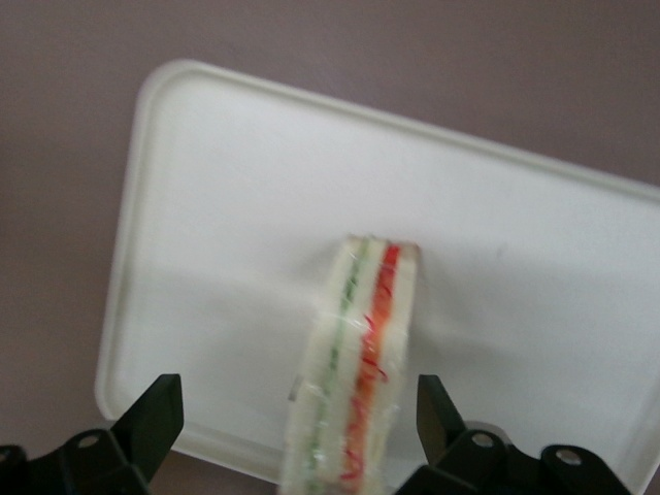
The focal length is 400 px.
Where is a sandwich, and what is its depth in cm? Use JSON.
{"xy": [361, 351], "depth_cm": 20.5}
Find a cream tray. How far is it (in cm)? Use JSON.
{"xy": [236, 205], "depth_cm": 26.1}
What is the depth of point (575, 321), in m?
0.251
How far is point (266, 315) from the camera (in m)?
0.274
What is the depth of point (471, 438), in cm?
10.5
